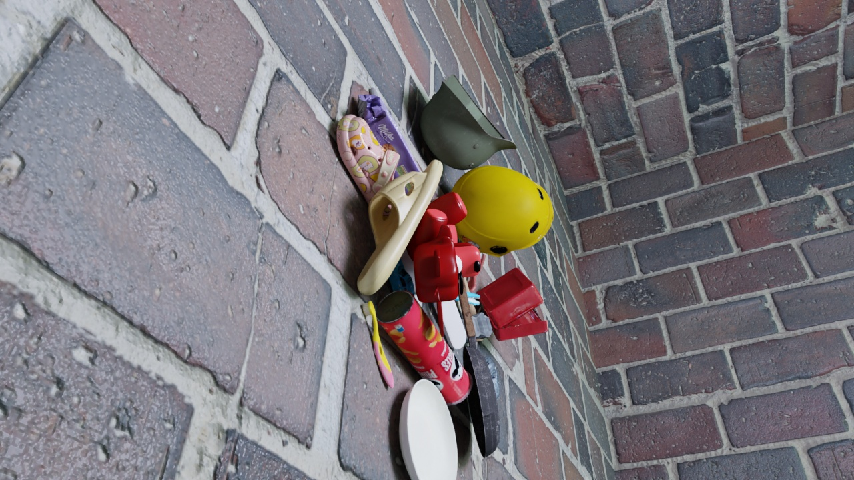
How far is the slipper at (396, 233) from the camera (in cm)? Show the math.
Opposite edges: (435, 160), (362, 295)
Actual size across the line of sight ≈ 23.9 cm
Apparent size = √((435 − 362)² + (295 − 160)²) = 153 px
Focal length ≈ 610 px
Depth = focal length × actual size / apparent size = 610 × 23.9 / 153 = 95.3 cm
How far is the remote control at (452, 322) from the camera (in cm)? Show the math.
Opposite edges: (446, 301), (459, 350)
Actual size across the line of sight ≈ 9.9 cm
Apparent size = √((459 − 446)² + (350 − 301)²) = 51 px
Depth = focal length × actual size / apparent size = 610 × 9.9 / 51 = 118.4 cm
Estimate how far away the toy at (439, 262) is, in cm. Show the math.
Opposite edges: (455, 192), (442, 332)
Actual size across the line of sight ≈ 22.5 cm
Apparent size = √((455 − 442)² + (332 − 192)²) = 141 px
Depth = focal length × actual size / apparent size = 610 × 22.5 / 141 = 97.3 cm
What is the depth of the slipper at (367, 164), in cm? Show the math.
Opposite edges: (338, 122), (393, 179)
Actual size across the line of sight ≈ 13.2 cm
Apparent size = √((393 − 338)² + (179 − 122)²) = 79 px
Depth = focal length × actual size / apparent size = 610 × 13.2 / 79 = 101.9 cm
